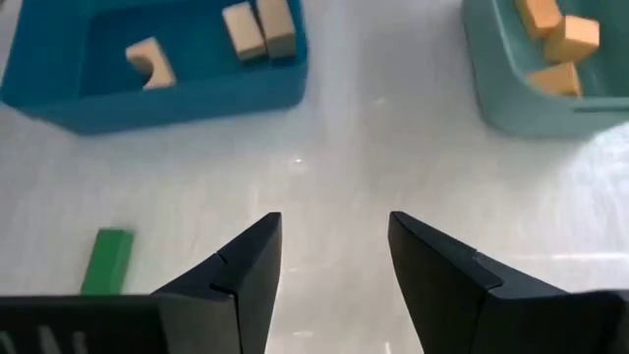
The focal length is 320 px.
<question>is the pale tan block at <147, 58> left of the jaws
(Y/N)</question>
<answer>Y</answer>
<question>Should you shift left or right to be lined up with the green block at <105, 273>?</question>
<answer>left</answer>
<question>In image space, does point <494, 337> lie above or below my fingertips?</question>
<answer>below</answer>
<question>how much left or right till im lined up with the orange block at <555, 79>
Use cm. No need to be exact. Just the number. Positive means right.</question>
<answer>+21</answer>
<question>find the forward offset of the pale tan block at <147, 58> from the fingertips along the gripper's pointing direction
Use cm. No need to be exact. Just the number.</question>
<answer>23</answer>
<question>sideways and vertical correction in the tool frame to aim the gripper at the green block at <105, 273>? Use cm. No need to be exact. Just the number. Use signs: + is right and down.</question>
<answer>-18, +11</answer>
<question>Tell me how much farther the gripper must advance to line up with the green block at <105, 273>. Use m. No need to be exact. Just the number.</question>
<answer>0.12</answer>
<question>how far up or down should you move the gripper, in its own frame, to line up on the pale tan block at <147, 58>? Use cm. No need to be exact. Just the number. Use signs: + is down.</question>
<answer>-5</answer>
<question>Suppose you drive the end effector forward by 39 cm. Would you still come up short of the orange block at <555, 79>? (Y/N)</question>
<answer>N</answer>
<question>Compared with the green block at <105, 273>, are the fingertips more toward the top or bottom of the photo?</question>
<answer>top</answer>
